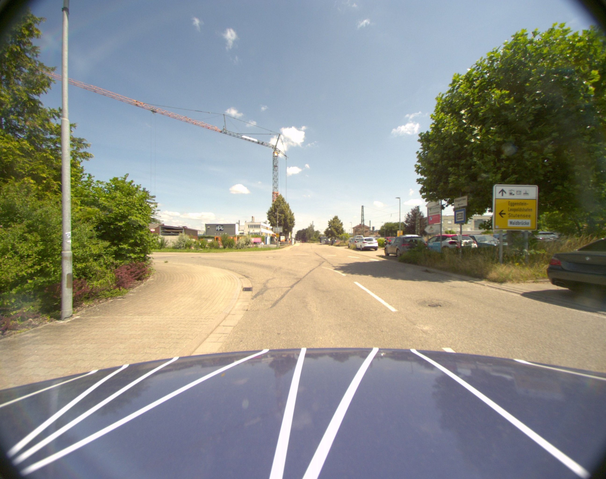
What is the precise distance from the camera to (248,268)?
39.7ft

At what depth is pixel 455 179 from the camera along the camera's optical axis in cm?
804

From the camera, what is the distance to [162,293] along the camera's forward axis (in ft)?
21.0

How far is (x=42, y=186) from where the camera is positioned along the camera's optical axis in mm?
6180

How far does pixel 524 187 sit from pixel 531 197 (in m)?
2.12

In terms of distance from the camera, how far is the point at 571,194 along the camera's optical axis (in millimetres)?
7176

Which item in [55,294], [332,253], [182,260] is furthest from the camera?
[332,253]

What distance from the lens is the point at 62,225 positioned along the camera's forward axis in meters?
4.69

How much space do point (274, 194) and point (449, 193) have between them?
173ft

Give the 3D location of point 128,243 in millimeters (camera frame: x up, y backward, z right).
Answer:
(-37, -6862, -5659)

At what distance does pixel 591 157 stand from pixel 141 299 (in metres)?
14.8

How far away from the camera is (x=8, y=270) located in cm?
361

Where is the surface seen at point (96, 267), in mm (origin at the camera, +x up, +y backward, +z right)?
(-779, -6558, -6406)

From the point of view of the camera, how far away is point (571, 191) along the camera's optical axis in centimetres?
713

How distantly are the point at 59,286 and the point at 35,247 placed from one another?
103cm

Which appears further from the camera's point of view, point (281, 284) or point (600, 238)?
point (600, 238)

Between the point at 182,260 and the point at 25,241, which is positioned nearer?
the point at 25,241

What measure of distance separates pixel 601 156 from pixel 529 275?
4.20m

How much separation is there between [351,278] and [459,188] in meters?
5.19

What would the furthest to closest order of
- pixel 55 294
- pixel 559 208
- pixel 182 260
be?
pixel 182 260 > pixel 559 208 > pixel 55 294

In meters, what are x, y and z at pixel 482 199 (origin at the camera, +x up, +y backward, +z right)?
(1.83, -9.19, 7.72)

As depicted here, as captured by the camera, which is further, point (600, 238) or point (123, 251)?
point (600, 238)

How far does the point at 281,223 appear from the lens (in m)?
45.6
